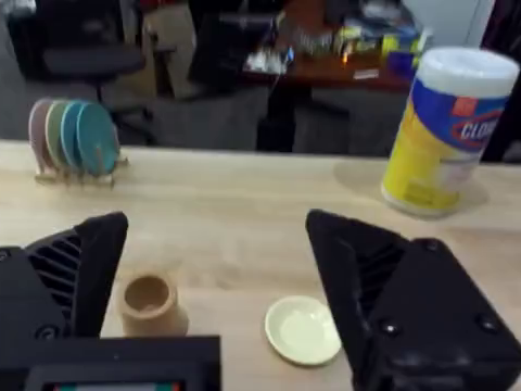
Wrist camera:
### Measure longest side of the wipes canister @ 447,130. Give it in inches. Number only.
9.0

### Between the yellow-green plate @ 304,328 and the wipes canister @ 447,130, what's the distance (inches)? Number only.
12.0

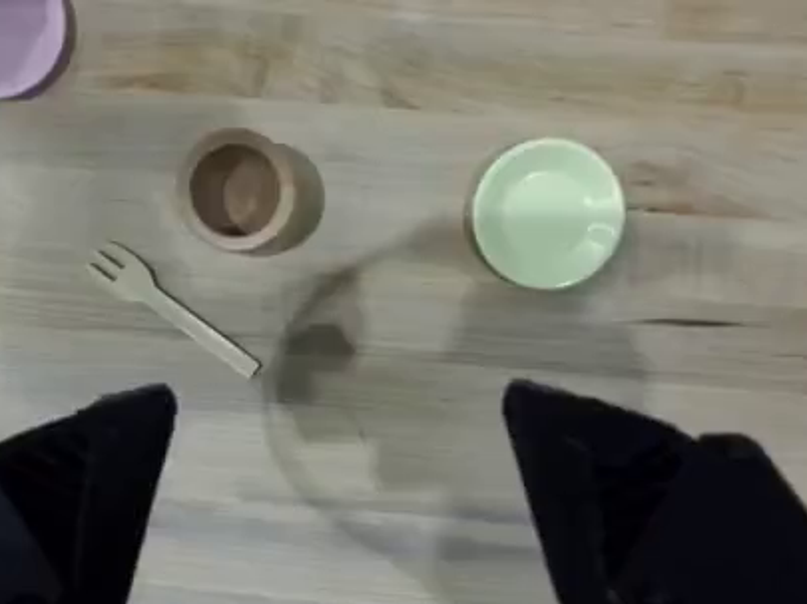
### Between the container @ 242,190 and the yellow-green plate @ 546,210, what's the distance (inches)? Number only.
6.5

